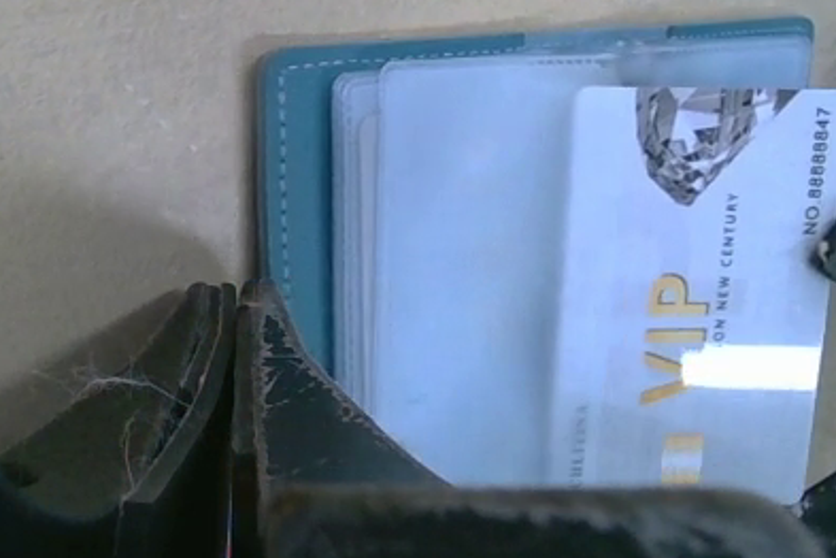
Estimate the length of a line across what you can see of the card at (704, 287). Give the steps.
True size ~ 5.3 cm
Edge pixels: (561, 276), (826, 297)
Apparent size = sqrt((826 - 561)**2 + (297 - 276)**2) = 266 px
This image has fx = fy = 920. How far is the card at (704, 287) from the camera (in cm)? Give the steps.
Distance from the camera = focal length * true size / apparent size = 920 * 5.3 / 266 = 18.3 cm
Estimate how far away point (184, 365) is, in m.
0.102
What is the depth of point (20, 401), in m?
0.138
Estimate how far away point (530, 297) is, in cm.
17.6
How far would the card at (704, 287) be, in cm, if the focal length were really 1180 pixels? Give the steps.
Distance from the camera = focal length * true size / apparent size = 1180 * 5.3 / 266 = 23.5 cm
